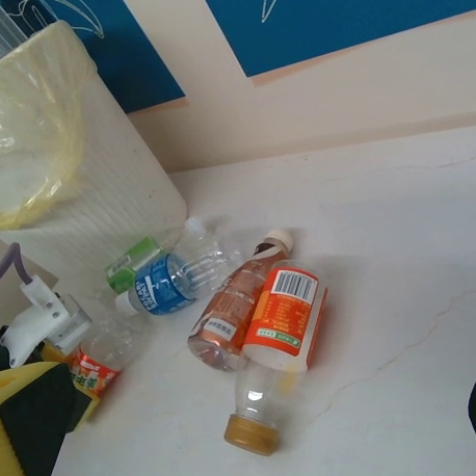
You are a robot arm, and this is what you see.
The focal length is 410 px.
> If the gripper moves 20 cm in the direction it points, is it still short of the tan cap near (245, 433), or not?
no
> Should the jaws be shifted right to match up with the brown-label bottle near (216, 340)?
no
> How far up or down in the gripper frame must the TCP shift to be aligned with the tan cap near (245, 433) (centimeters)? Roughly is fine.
down: 19 cm
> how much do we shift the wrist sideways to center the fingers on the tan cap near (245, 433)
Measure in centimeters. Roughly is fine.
left: 2 cm
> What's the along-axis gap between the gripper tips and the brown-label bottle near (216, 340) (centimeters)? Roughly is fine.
21 cm
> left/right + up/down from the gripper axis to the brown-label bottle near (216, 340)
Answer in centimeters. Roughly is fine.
left: 5 cm, down: 17 cm
